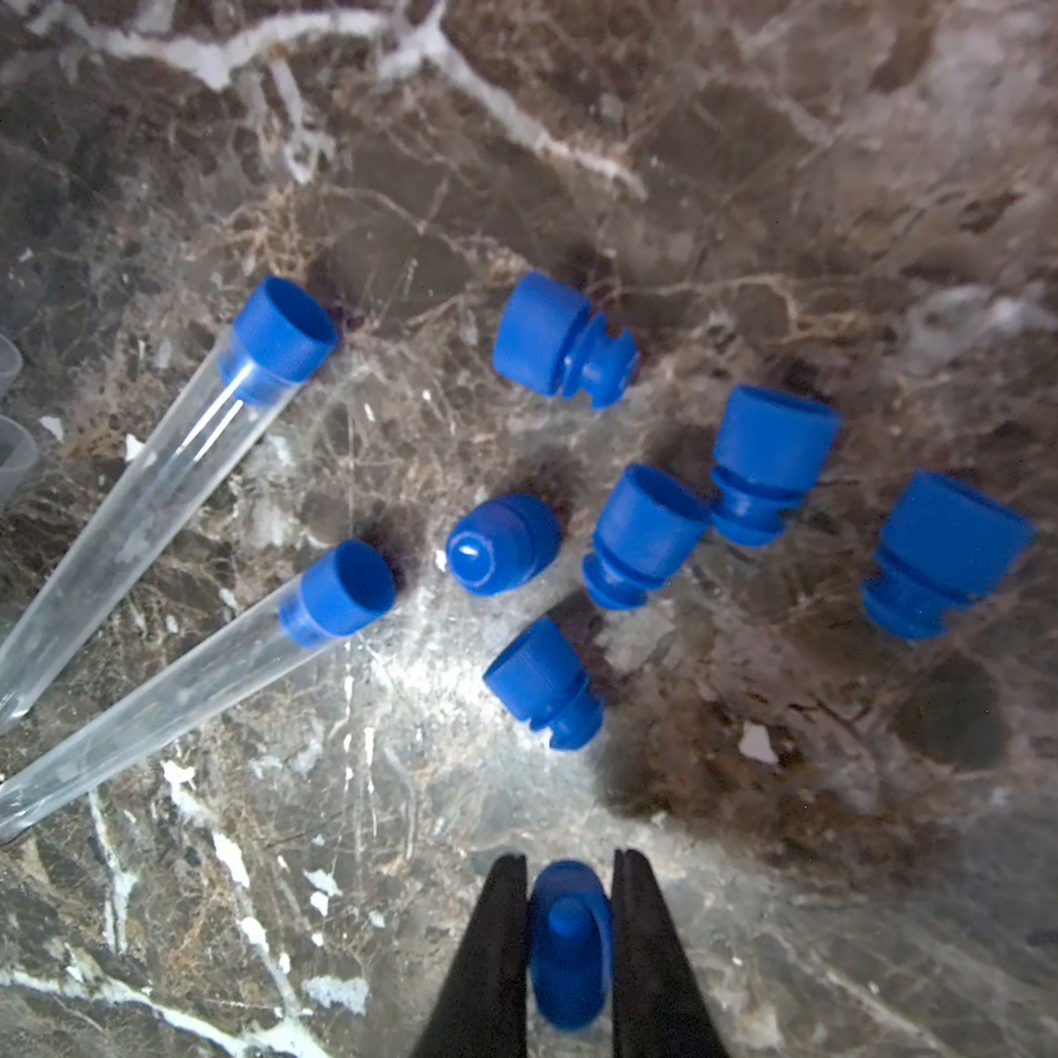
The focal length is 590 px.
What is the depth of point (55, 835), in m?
0.180
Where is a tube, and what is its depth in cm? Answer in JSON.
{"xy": [277, 343], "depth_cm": 10.5}
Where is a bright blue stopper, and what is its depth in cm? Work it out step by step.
Location: (776, 435)
Opposite edges: (714, 453), (814, 484)
Span in pixels = √((814 - 714)² + (484 - 453)²) = 105 px
Physical span ≈ 1.4 cm
Depth = focal length · physical span / span in pixels = 590 · 1.4 / 105 = 7.9 cm
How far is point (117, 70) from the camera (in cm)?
12.2
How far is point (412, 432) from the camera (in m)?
0.115
